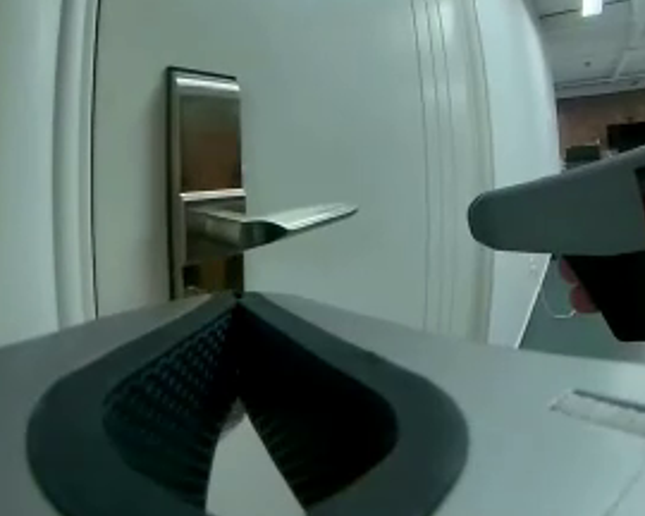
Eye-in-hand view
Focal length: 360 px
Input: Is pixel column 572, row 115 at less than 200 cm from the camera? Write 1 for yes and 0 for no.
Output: 0
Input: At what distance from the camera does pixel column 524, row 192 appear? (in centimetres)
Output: Looks like 13.8 cm.
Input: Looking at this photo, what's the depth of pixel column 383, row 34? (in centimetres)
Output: I'd say 47.1 cm.
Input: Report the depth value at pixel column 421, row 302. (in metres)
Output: Somewhere near 0.672 m.
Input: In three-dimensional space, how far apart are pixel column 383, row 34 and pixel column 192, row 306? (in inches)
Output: I'd say 20.4 in.
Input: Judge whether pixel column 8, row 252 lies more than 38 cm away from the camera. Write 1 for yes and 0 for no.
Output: 0
